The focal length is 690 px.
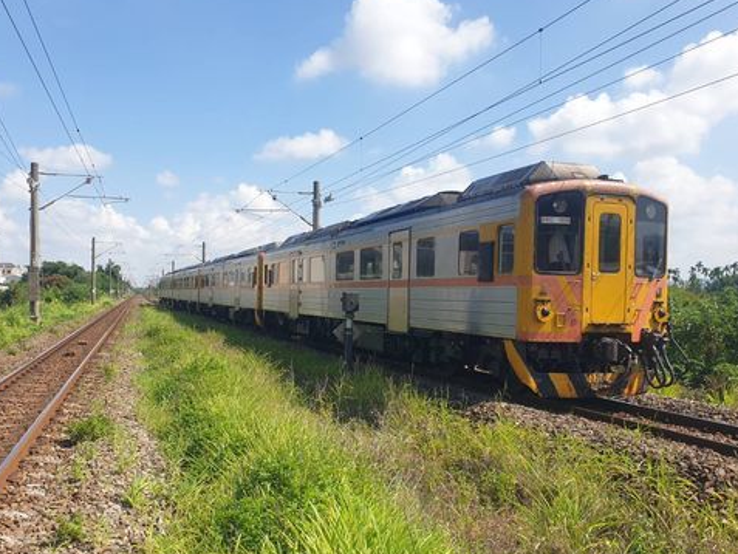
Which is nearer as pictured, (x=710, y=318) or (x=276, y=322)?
(x=710, y=318)

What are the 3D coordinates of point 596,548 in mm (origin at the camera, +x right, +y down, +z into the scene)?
(1470, 1758, 4478)

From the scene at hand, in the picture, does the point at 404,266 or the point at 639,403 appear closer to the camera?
the point at 639,403

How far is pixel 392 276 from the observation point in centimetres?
1410

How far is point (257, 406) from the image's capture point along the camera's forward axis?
8.54m

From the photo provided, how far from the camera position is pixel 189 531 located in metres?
5.00

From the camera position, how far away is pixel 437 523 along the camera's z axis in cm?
458

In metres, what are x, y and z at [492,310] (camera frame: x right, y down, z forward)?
(1.85, 0.50, 10.42)

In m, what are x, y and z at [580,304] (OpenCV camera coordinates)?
(2.98, 0.39, 9.86)

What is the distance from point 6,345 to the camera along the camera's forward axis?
20393 mm

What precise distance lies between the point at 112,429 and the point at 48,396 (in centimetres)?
387

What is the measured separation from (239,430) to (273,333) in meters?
19.3

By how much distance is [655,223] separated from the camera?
1052cm

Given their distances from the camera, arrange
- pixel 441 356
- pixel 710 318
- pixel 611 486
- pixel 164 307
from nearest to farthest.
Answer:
pixel 611 486 → pixel 441 356 → pixel 710 318 → pixel 164 307

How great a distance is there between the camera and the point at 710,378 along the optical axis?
13.8 meters

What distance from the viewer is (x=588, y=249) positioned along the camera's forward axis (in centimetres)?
992

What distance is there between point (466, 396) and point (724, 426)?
11.4 ft

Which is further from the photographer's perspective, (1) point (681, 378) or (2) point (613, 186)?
(1) point (681, 378)

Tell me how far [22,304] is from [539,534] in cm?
4171

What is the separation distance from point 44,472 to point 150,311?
42609 millimetres

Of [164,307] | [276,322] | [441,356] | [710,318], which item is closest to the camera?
[441,356]

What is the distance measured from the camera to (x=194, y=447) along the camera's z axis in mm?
7346

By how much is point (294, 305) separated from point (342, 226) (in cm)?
436
